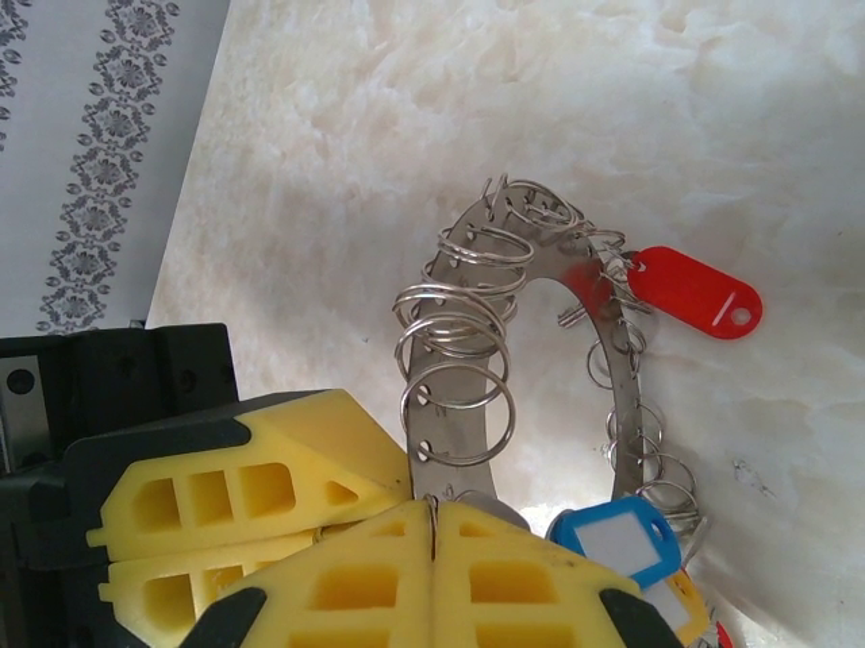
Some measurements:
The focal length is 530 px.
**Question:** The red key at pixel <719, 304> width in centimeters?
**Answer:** I'd put it at 2.2 centimetres.

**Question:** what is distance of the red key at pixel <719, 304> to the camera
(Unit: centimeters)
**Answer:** I'd estimate 19.2 centimetres.

